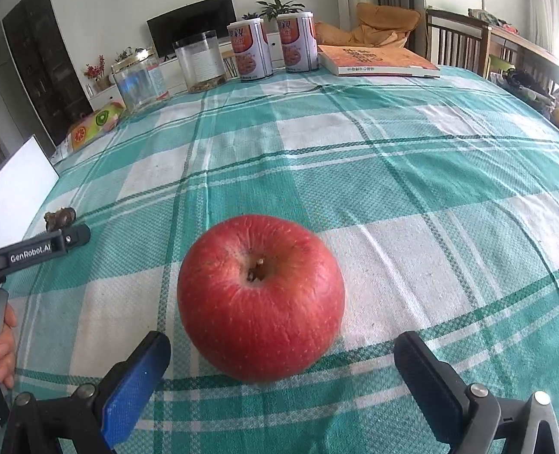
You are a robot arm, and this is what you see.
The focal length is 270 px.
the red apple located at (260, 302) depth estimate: 78 mm
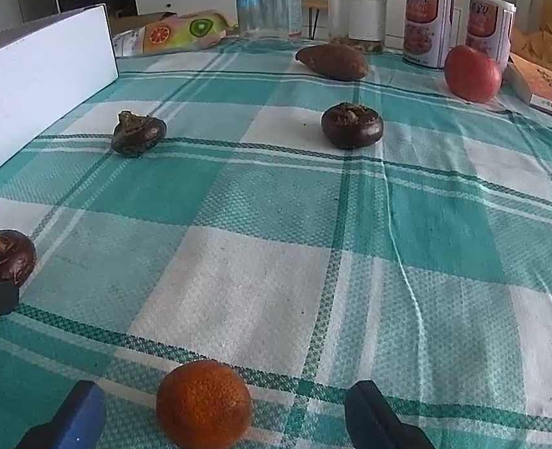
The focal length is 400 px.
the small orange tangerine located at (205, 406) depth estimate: 109 mm
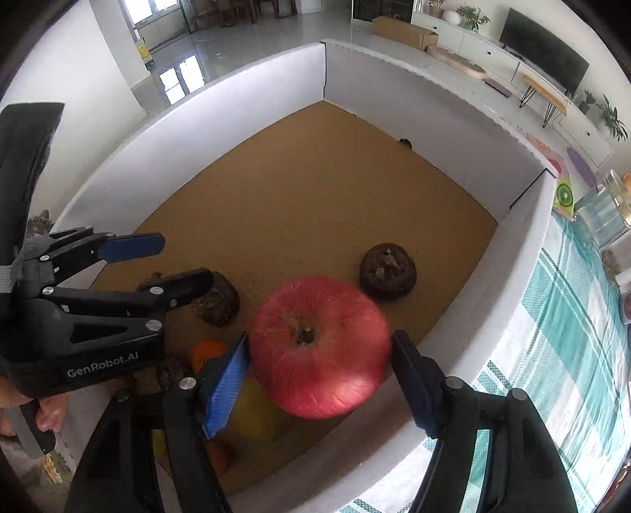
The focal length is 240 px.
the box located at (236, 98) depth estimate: 187 mm
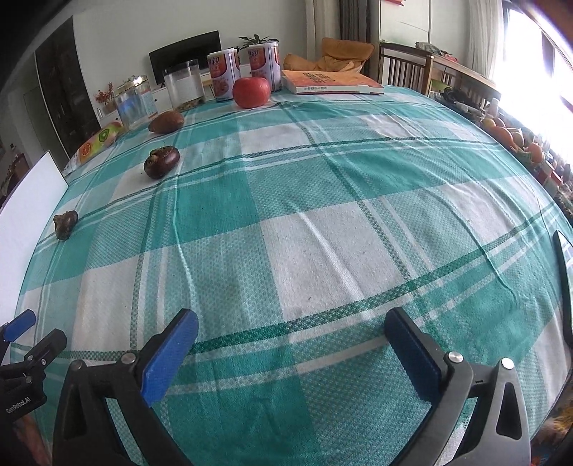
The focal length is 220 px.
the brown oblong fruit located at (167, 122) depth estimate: 281 mm
